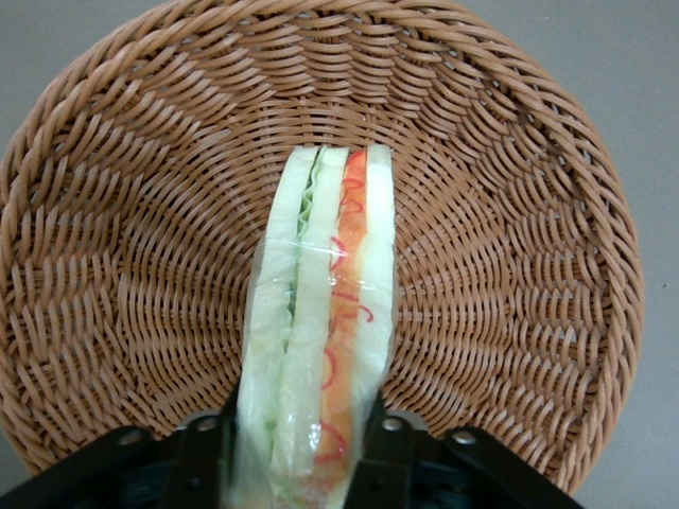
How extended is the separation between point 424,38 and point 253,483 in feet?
0.568

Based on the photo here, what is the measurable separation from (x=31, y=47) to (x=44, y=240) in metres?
0.104

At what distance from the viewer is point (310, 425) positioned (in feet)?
0.395

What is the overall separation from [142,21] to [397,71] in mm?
106

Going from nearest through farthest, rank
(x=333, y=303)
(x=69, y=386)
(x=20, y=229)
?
(x=333, y=303) < (x=20, y=229) < (x=69, y=386)

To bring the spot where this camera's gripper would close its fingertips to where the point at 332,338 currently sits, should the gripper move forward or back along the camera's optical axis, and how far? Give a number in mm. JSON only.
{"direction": "back", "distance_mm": 29}

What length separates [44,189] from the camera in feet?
0.575

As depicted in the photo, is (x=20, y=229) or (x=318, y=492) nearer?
(x=318, y=492)

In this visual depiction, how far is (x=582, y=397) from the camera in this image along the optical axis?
191mm

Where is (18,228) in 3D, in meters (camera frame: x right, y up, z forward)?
(-0.140, 0.014, 0.177)

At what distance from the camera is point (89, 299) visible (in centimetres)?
21.2

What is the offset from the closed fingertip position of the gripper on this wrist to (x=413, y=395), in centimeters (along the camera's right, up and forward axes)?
(5.2, -2.4, 6.8)

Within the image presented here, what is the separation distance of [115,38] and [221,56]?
40 millimetres

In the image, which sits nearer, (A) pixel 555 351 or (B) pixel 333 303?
(B) pixel 333 303

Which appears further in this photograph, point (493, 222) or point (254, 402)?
point (493, 222)

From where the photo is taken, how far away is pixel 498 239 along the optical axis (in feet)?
0.721

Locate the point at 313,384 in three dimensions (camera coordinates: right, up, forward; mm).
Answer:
(-9, -38, 126)

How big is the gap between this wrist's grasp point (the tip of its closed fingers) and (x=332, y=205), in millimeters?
75

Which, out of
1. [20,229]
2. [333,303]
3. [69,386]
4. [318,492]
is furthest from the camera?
[69,386]

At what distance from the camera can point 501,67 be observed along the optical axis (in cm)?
16.3

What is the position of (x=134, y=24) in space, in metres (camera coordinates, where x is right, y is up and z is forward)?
(-0.081, 0.091, 0.159)

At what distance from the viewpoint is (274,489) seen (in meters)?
0.117

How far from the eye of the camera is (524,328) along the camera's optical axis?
22.2cm

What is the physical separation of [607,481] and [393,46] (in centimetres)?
28.6

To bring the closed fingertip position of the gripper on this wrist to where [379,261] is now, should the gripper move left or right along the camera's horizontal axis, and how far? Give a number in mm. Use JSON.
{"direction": "right", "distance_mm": 26}

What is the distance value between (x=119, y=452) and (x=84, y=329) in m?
0.134

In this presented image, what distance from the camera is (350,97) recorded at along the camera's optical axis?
20.7 centimetres
